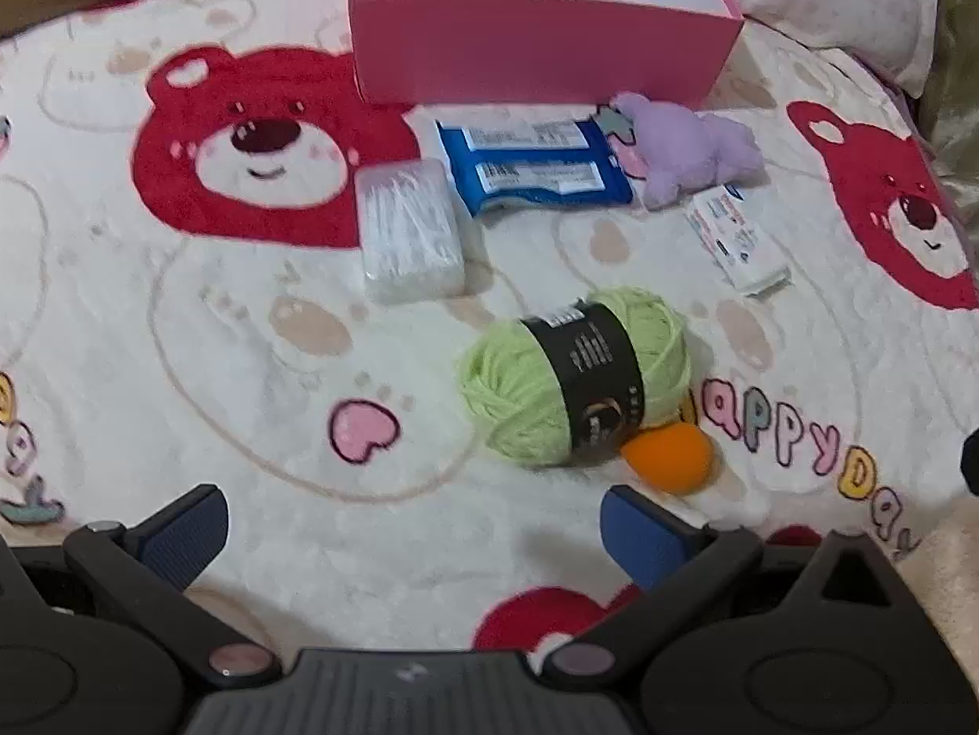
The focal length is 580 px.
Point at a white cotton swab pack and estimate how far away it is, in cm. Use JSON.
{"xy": [410, 232], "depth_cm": 34.4}
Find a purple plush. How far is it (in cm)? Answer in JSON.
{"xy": [691, 150], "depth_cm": 36.0}
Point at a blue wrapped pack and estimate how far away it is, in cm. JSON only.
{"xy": [531, 166], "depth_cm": 36.8}
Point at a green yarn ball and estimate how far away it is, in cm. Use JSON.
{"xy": [574, 377], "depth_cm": 25.7}
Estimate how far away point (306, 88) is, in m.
0.424
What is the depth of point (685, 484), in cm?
28.0
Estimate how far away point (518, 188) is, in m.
0.356
